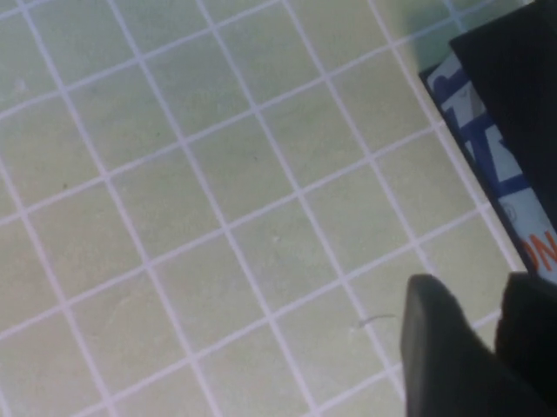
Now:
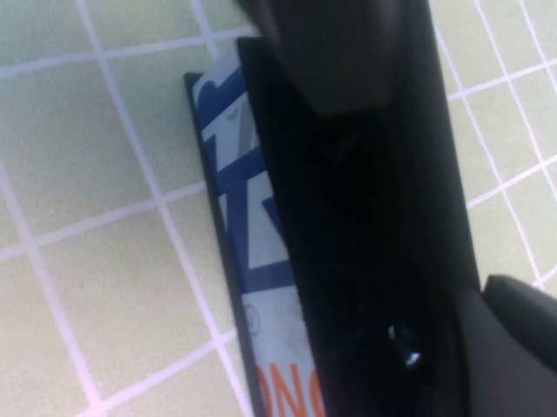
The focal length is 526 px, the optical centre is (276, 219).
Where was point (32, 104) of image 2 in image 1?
[358, 80]
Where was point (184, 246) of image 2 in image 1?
[452, 152]
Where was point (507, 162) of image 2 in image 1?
out of view
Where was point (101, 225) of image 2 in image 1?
[402, 144]
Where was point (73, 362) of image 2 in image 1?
[398, 219]
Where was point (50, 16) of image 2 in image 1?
[360, 25]
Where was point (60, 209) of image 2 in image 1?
[380, 137]
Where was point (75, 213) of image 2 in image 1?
[388, 138]
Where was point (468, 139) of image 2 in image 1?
out of view
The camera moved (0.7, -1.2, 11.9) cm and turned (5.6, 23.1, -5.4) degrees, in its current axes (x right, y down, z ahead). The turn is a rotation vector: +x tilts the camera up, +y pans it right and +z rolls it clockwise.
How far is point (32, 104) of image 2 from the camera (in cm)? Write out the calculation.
Match in image 1: (358, 80)
Lens distortion: small
Corrected for the turn = (358, 80) rotated by (-5.6, -23.1, 5.4) degrees = (154, 131)
Disparity in x = 154 − 32 = 122 px
Pixels from centre = 154 − 276 = -122 px
Depth = (focal length × move right − pixels from centre × move ahead) / disparity = (526 × 0.7 − (-122) × 11.9) / 122 = (368.2 − (-1451.8)) / 122 = 1820 / 122 = 14.9 cm
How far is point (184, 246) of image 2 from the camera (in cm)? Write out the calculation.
Match in image 1: (452, 152)
Lens distortion: small
Corrected for the turn = (452, 152) rotated by (-5.6, -23.1, 5.4) degrees = (236, 213)
Disparity in x = 236 − 184 = 52 px
Pixels from centre = 236 − 276 = -40 px
Depth = (focal length × move right − pixels from centre × move ahead) / disparity = (526 × 0.7 − (-40) × 11.9) / 52 = (368.2 − (-476)) / 52 = 844.2 / 52 = 16.2 cm
